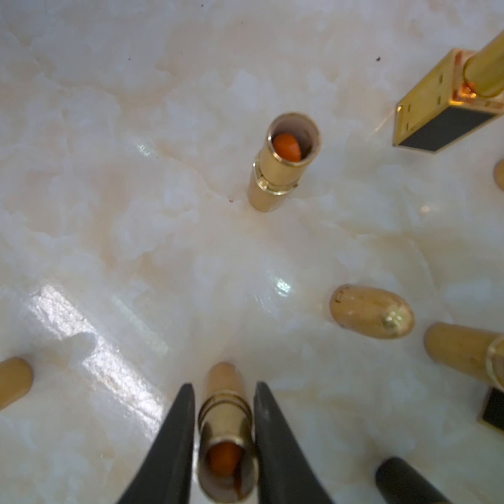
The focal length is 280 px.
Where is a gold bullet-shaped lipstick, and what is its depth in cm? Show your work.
Pixel: (458, 99)
Edges: (463, 49), (500, 115)
Span in pixels = sqrt((500 - 463)**2 + (115 - 49)**2) = 76 px
Actual span ~ 2.8 cm
Depth = focal length * actual span / span in pixels = 280 * 2.8 / 76 = 10.3 cm
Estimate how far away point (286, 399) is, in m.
0.13
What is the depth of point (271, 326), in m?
0.14
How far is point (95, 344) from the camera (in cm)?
13.4
